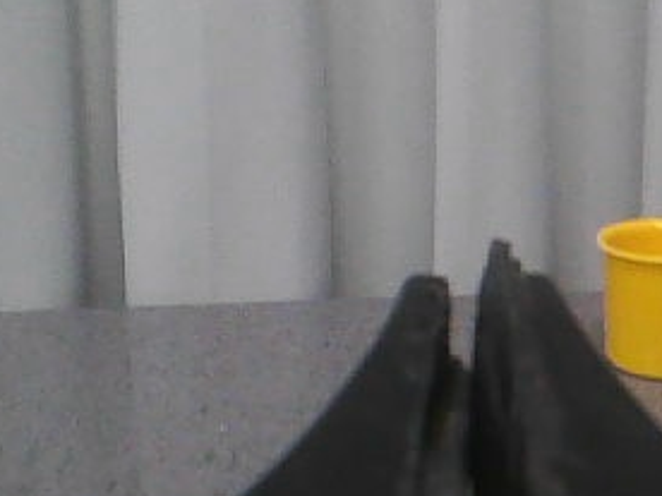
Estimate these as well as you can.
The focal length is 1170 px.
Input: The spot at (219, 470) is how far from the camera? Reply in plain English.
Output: Roughly 55.2 cm from the viewpoint.
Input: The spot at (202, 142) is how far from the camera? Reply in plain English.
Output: Roughly 75.8 cm from the viewpoint.
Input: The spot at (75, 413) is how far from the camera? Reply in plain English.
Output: Roughly 63.1 cm from the viewpoint.
